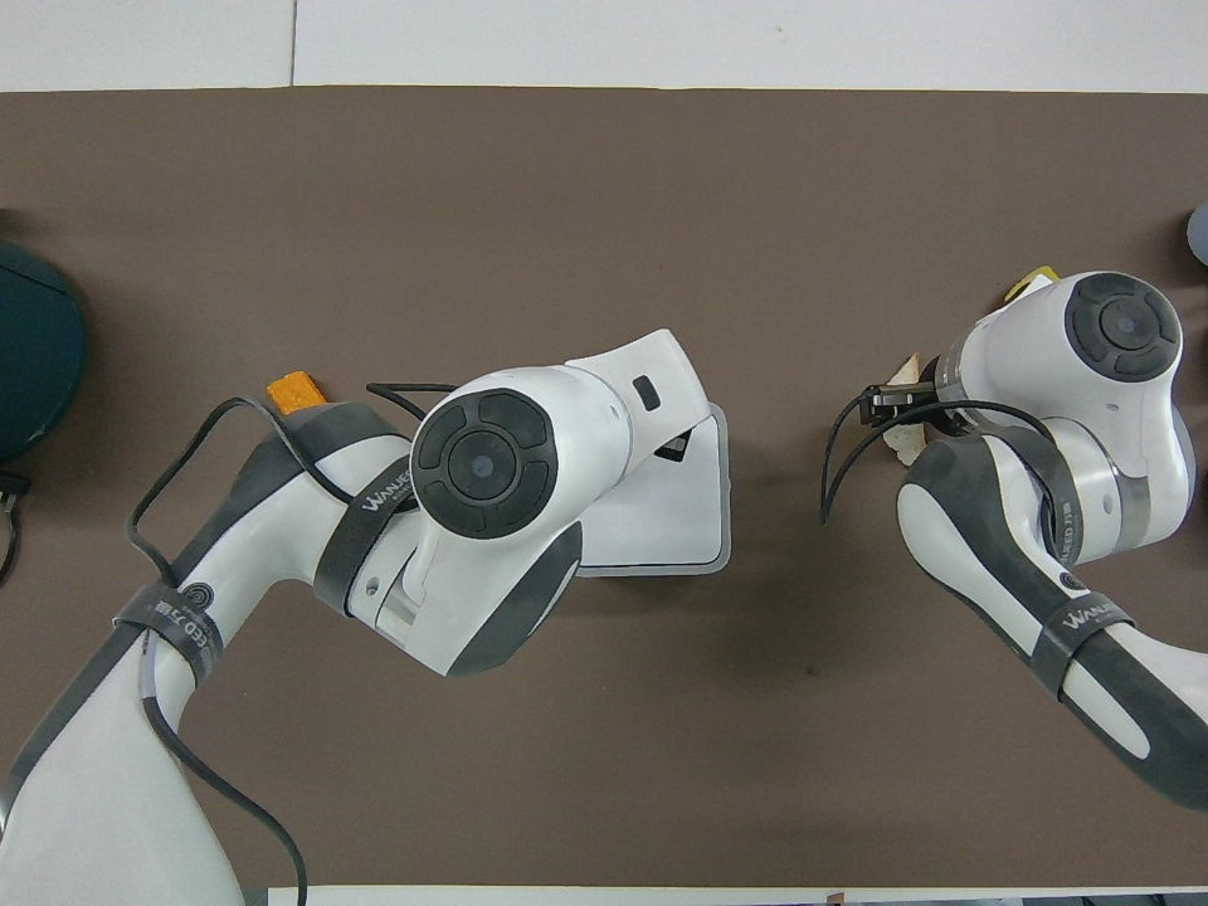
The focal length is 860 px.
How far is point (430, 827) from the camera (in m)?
0.81
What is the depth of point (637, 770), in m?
0.82
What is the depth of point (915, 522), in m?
0.55
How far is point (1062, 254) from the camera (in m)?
0.88
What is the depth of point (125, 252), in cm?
88.2
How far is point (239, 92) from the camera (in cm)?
90.4
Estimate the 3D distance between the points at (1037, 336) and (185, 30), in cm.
91.1
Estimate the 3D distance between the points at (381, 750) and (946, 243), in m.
0.75
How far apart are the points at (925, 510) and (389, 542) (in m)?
0.32
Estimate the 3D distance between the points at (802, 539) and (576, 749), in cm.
29.7
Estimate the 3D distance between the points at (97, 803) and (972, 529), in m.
0.45
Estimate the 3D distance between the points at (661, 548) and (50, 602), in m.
0.61
